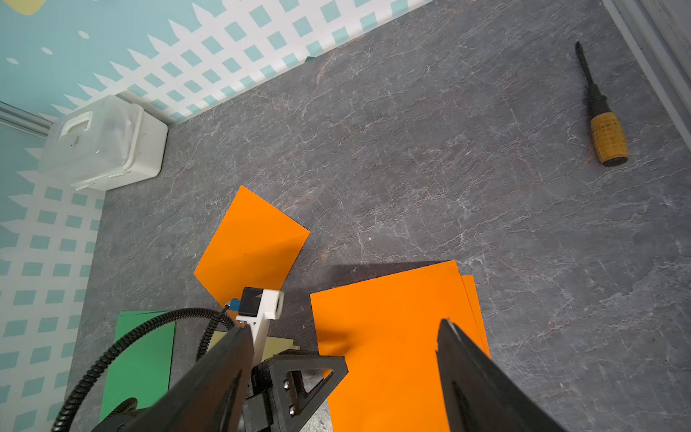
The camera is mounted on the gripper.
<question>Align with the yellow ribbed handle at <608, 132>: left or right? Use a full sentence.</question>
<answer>The yellow ribbed handle at <608, 132> is positioned to the gripper's right.</answer>
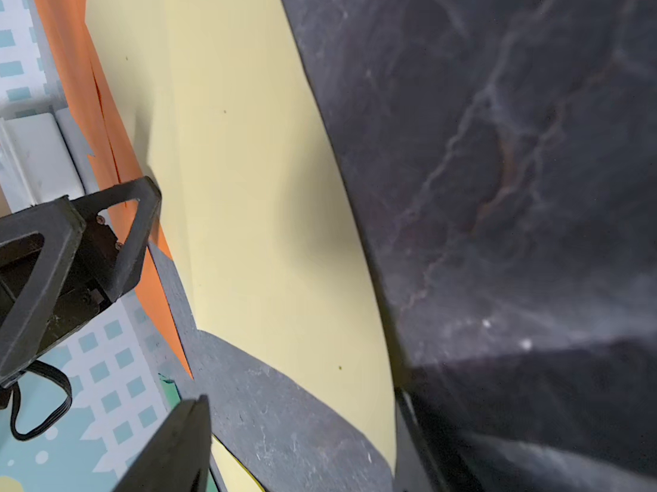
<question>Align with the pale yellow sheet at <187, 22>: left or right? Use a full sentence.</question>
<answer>The pale yellow sheet at <187, 22> is positioned to the gripper's left.</answer>
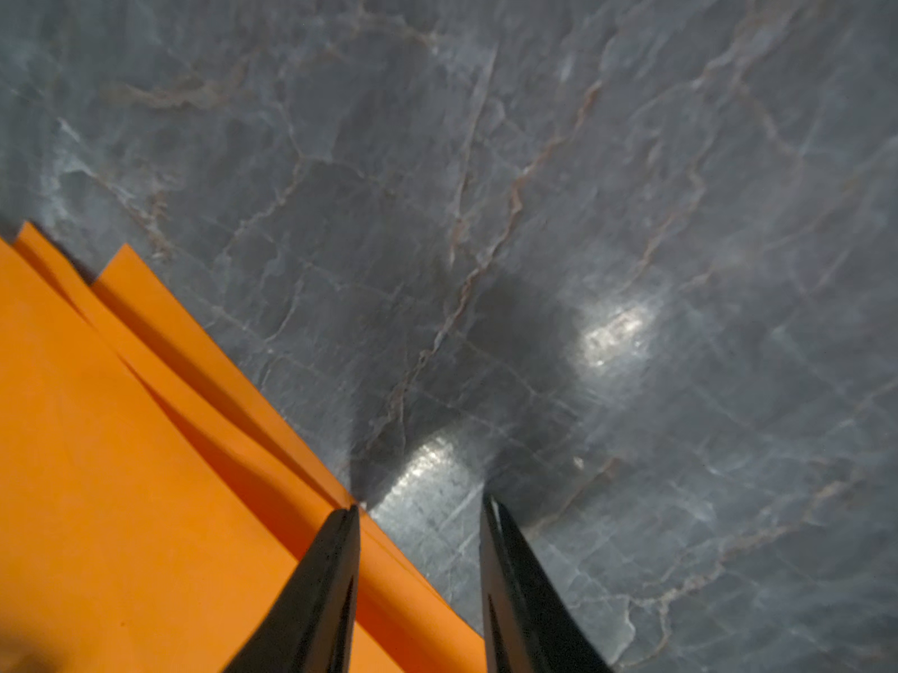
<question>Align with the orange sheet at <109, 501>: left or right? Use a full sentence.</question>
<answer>The orange sheet at <109, 501> is positioned to the gripper's left.</answer>
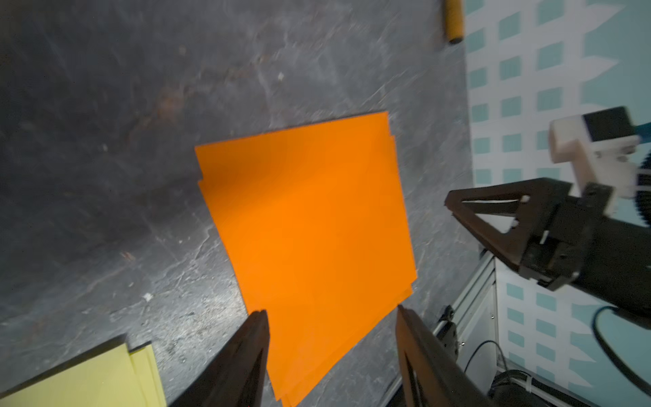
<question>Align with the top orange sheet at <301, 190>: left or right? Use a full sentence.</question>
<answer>The top orange sheet at <301, 190> is positioned to the gripper's left.</answer>
